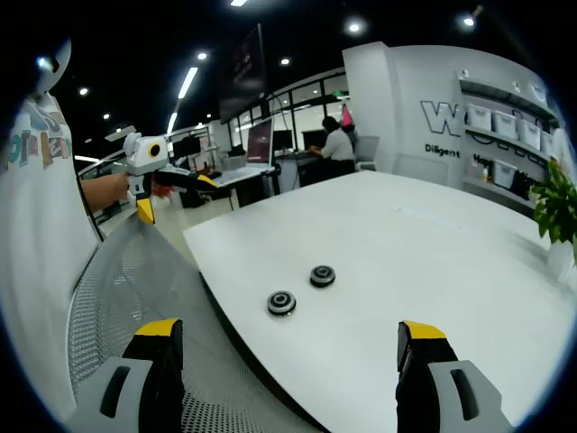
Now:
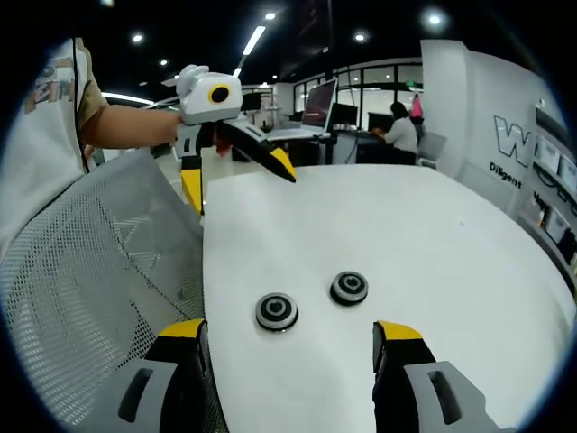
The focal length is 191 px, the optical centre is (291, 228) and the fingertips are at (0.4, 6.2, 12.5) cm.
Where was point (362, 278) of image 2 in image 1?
[329, 267]
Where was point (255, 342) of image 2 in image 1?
[274, 326]
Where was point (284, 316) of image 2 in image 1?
[287, 303]
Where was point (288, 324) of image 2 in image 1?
[290, 307]
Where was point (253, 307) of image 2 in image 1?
[265, 302]
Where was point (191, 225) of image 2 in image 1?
[189, 265]
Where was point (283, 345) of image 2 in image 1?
[293, 324]
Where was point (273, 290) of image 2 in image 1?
[275, 290]
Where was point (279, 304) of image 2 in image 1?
[282, 297]
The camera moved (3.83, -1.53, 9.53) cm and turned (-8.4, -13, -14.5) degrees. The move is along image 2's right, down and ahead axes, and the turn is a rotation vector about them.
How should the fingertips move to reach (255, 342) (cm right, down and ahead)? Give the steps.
Match in image 1: (274, 326)
Lens distortion: too large to triangulate
Depth ≈ 16.4 cm
Right of the camera ≈ -3.5 cm
Down from the camera ≈ 11.4 cm
Offset = (right, down, depth) - fingertips = (-3.5, 11.4, 16.4) - (0.4, 6.2, 12.5) = (-3.9, 5.2, 3.9) cm
Between the fingers? no
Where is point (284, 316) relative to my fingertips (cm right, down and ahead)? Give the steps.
Match in image 1: (287, 303)
Lens distortion: small
Without the rotation = (287, 303) rotated by (8.4, 13, 14.5) degrees = (315, 275)
Parallax in y = 275 - 316 = -41 px
Pixels from centre = 275 - 228 = 47 px
Depth = (focal length * move down - pixels from centre * move ahead) / parallax = (191 * (-1.53) - 47 * 9.53) / (-41) = (-292.23 - 447.91) / (-41) = -740.14 / (-41) = 18.1 cm
Right of the camera ≈ -0.7 cm
Down from the camera ≈ 8.9 cm
Offset = (right, down, depth) - fingertips = (-0.7, 8.9, 18.1) - (0.4, 6.2, 12.5) = (-1.1, 2.7, 5.6) cm
Between the fingers? no
